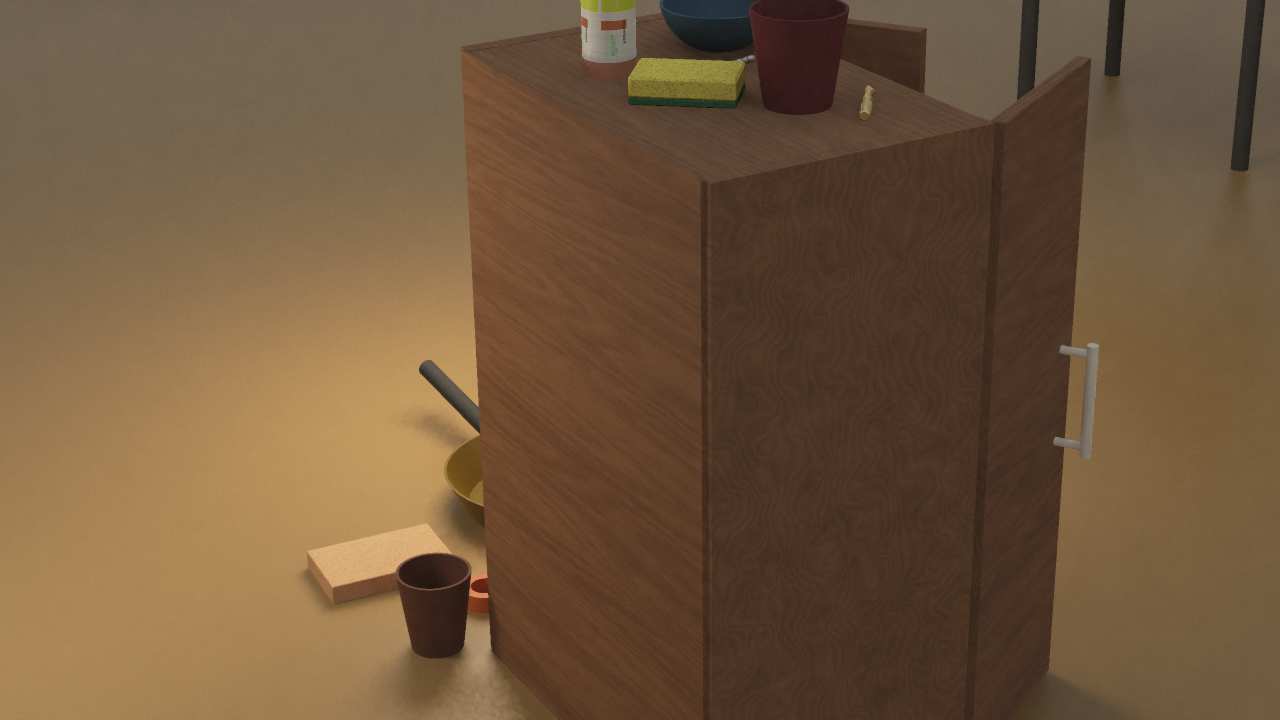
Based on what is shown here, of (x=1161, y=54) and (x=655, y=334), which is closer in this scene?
(x=655, y=334)

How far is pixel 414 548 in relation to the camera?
243.2cm

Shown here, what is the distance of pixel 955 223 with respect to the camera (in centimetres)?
181.2

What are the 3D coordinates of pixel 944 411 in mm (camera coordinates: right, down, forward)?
(258, 44, 1881)

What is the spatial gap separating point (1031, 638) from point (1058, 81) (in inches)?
22.28

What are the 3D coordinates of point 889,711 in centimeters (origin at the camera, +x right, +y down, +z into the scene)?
(22.2, 31.3, 197.6)

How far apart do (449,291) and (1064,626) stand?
117.9 cm

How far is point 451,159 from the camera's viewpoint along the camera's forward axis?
3.691 m

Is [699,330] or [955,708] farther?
[955,708]

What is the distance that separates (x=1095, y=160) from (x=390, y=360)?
1321 millimetres

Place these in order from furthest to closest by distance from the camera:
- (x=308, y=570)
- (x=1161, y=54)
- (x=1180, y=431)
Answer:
(x=1161, y=54), (x=1180, y=431), (x=308, y=570)

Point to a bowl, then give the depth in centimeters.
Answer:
(710, 23), 195.5 centimeters

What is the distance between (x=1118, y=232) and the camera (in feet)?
10.940

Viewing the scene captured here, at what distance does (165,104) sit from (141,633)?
1.864 metres

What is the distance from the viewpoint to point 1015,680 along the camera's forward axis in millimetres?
2127

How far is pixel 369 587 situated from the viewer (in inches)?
93.60

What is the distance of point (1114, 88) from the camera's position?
13.093 ft

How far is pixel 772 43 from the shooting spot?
5.904 feet
